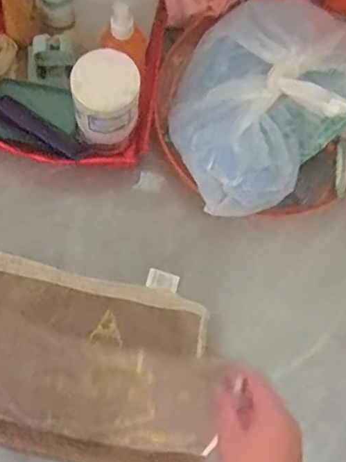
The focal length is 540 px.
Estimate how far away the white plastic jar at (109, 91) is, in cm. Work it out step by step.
Edges: (104, 48), (104, 145)
Physical size ≈ 11.7 cm
Size in the image = 145 - 48 = 97 px
Distance from the camera = focal length * physical size / size in the image = 540 * 11.7 / 97 = 65.1 cm
